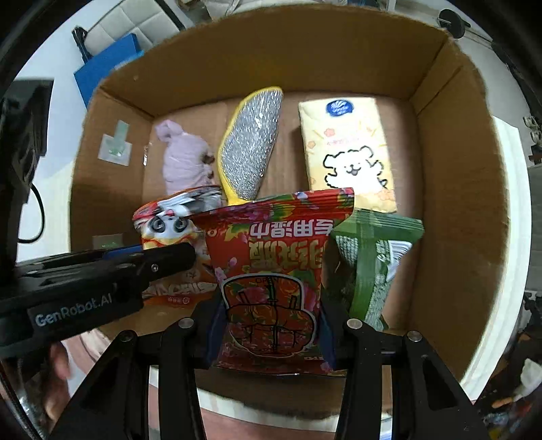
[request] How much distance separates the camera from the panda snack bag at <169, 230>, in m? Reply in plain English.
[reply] Along the camera's viewing axis, the panda snack bag at <169, 230> is 0.136 m out.
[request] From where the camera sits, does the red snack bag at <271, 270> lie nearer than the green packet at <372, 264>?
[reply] yes
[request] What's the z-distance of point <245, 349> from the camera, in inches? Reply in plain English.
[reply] The camera sees point <245, 349> at a depth of 4.2 in.
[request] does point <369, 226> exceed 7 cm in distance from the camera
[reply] yes
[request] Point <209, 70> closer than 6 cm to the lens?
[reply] no
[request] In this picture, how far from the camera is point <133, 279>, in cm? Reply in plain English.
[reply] Point <133, 279> lies at roughly 7.9 cm from the camera.
